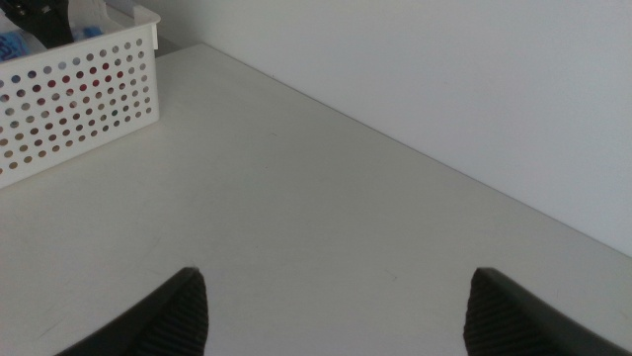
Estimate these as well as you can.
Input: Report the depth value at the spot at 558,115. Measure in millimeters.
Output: About 487 millimeters.
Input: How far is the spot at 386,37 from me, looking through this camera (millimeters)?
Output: Its depth is about 568 millimeters.
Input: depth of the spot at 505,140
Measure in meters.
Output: Somewhere near 0.539 meters.
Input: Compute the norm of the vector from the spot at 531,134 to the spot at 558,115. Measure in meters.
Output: It comes to 0.037 meters.
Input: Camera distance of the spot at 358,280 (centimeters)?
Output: About 44.1 centimeters.
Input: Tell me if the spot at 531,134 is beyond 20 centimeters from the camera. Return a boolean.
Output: true
